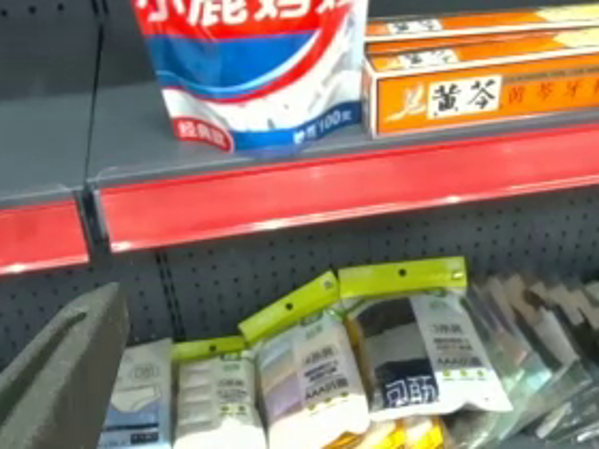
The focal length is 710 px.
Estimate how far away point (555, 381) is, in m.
0.80
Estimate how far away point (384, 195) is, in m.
0.46
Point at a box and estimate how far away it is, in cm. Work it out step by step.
Location: (471, 84)
Edge pixels: (500, 41), (510, 115)
Apparent size = √((510 − 500)² + (115 − 41)²) = 75 px
Real size ≈ 4.6 cm
Distance from the camera = focal length × real size ÷ apparent size = 710 × 4.6 ÷ 75 = 43.5 cm
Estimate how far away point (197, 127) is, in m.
0.46
